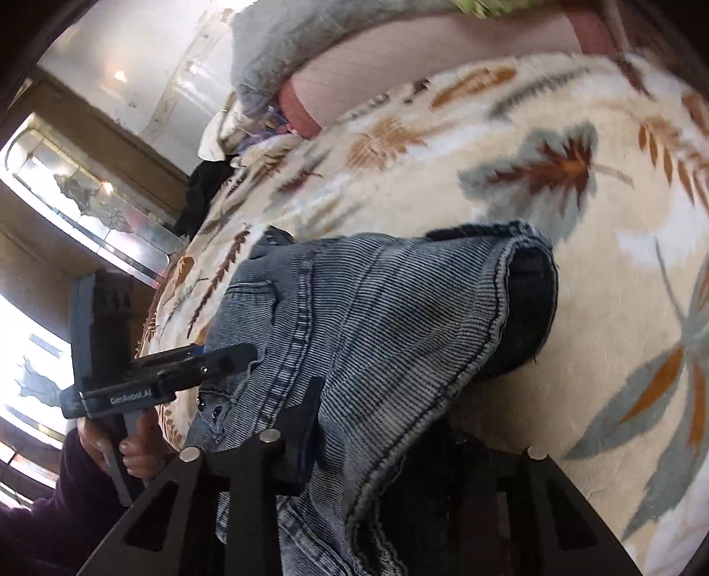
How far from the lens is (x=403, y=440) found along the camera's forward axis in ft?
0.230

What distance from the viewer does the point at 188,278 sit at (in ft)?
1.787

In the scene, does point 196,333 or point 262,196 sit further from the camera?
point 262,196

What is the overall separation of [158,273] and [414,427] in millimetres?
1392

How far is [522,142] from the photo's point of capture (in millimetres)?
177

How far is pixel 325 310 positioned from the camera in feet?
0.450

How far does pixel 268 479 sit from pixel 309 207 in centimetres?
33.4

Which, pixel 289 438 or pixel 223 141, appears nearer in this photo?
pixel 289 438

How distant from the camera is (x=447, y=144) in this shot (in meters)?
0.233

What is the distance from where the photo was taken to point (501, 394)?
4.71 inches

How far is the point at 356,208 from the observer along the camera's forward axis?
0.273m

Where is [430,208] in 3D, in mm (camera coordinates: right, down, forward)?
(59, -87, 210)

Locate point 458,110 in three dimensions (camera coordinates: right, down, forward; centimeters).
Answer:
(12.5, -25.5, 25.5)

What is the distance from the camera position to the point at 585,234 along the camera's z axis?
120 mm

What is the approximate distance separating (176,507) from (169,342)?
521 mm

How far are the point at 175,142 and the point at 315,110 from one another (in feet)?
3.450

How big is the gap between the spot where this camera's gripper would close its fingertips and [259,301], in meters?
0.098

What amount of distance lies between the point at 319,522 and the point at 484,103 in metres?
0.415

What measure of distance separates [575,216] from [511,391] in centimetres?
12.2

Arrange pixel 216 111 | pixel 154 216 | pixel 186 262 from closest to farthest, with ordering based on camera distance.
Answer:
pixel 186 262, pixel 216 111, pixel 154 216

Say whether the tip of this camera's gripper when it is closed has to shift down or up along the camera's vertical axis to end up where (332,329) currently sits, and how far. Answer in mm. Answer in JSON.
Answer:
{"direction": "up", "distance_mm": 28}

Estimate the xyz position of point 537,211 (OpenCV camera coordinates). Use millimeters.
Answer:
(122, -69, 147)

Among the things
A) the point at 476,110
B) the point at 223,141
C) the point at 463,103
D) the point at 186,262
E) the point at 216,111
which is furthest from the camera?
the point at 216,111

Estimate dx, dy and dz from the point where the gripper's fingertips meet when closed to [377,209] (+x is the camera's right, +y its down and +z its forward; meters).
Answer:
(0.017, -0.137, 0.122)

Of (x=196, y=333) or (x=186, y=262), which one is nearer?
(x=196, y=333)

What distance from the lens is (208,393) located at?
0.602 ft

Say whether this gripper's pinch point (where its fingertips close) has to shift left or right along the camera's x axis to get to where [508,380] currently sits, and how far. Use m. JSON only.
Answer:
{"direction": "right", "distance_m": 0.075}
